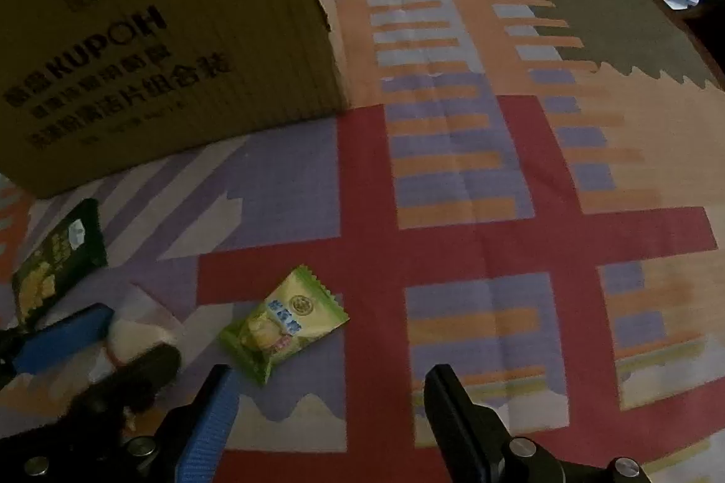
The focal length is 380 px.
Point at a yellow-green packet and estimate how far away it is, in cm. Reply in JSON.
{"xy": [299, 312], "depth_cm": 14.8}
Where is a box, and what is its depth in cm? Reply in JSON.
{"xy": [168, 15], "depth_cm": 11.5}
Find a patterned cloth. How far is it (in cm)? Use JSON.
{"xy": [542, 203], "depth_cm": 15.0}
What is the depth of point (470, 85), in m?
0.181
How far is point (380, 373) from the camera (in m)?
0.140
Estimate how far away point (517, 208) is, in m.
0.152
